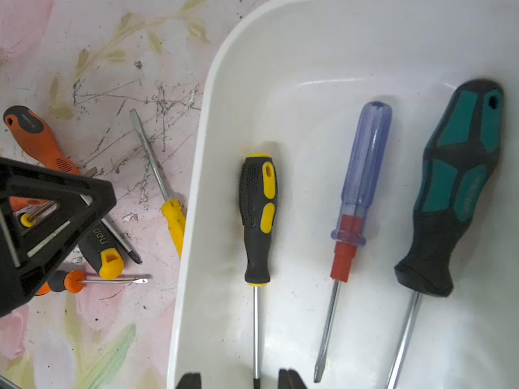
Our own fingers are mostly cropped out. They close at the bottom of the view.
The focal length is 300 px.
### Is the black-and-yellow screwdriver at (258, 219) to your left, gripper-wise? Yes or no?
no

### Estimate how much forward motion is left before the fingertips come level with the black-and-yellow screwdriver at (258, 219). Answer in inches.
4.6 inches

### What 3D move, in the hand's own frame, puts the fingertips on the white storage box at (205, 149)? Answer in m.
left 0.018 meters, up 0.043 meters, forward 0.106 meters

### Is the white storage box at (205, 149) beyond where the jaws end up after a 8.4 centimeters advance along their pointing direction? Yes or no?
yes

